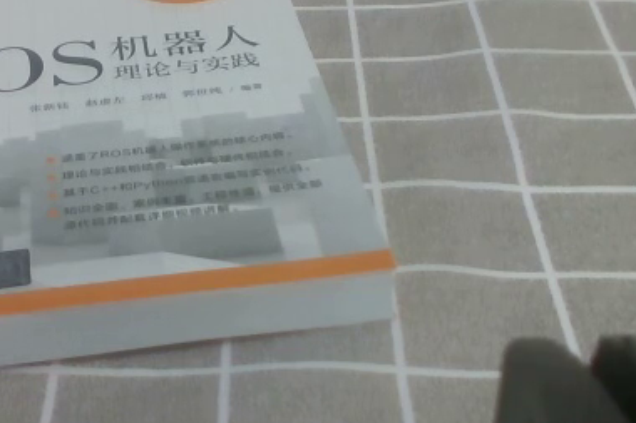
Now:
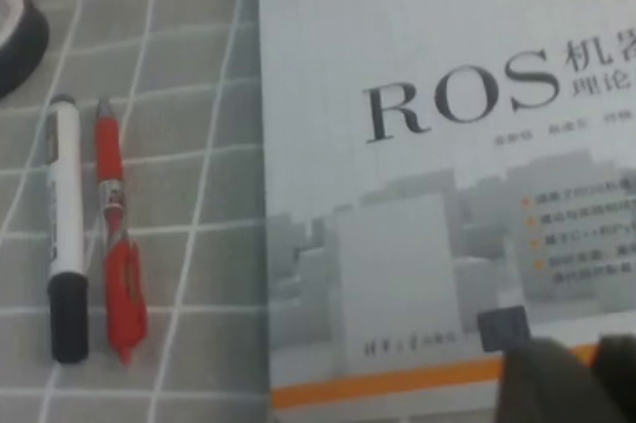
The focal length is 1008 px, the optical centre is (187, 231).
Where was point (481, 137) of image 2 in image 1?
[16, 105]
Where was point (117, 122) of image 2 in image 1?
out of view
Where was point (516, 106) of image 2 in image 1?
[57, 82]
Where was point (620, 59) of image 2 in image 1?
[163, 54]
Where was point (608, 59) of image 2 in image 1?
[152, 53]
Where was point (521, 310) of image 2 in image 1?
[25, 252]
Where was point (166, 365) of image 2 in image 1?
out of view
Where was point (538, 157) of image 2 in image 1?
[71, 123]
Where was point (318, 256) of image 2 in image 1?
out of view
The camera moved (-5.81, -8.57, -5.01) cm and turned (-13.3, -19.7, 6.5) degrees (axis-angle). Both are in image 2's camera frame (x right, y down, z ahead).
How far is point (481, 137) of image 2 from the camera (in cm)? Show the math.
In image 1: (16, 105)
Lens distortion: small
Without the rotation = (16, 105) rotated by (13.3, 19.7, -6.5) degrees = (339, -144)
Parallax in y = -144 - 137 = -281 px
Pixels from centre = -144 - 231 = -375 px
Depth = (focal length * move down - pixels from centre * move ahead) / parallax = (1008 * (-8.57) - (-375) * (-5.01)) / (-281) = (-8638.56 - 1878.75) / (-281) = -10517.31 / (-281) = 37.4 cm
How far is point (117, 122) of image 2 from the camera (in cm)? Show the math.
In image 1: out of view, so can't triangulate
Depth ~ 47.4 cm
